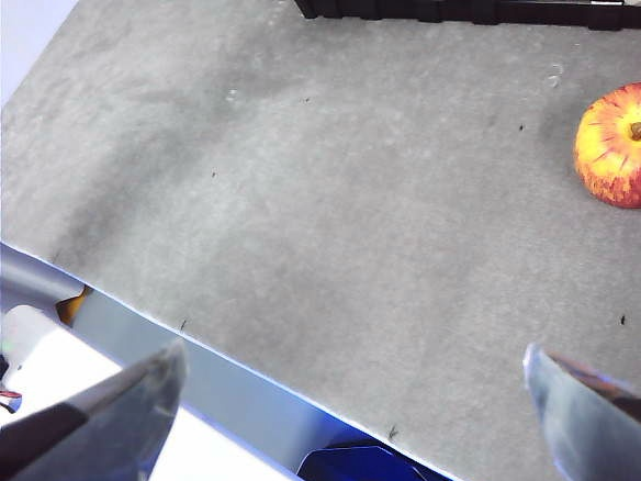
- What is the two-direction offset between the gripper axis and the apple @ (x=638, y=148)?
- 15.8 cm to the right; 3.0 cm up
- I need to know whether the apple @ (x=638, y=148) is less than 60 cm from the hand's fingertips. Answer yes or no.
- yes
